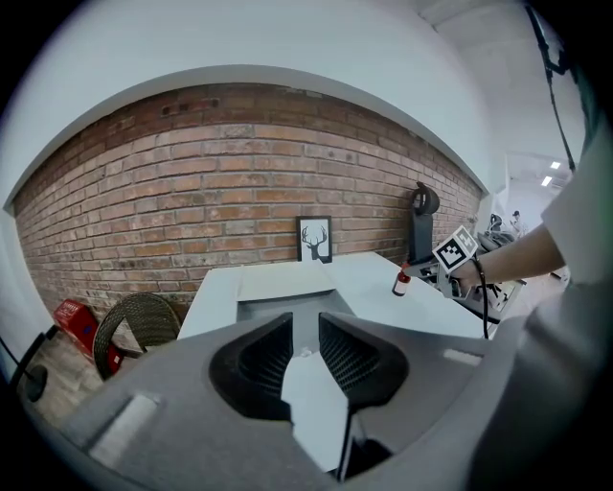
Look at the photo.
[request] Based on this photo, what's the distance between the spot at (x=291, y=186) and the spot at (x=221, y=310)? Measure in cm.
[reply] My estimate is 47.3 centimetres.
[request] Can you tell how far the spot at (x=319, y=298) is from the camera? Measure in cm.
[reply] Close to 37.1 centimetres.
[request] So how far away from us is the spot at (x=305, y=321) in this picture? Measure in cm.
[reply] Approximately 33.3 centimetres.
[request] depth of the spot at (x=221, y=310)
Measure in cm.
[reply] The depth is 33.7 centimetres.
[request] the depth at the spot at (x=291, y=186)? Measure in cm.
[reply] It's roughly 52.7 centimetres from the lens.
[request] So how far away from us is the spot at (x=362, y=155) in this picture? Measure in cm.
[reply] 57.0 centimetres or so.
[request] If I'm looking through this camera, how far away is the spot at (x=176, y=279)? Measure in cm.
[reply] Somewhere near 48.7 centimetres.
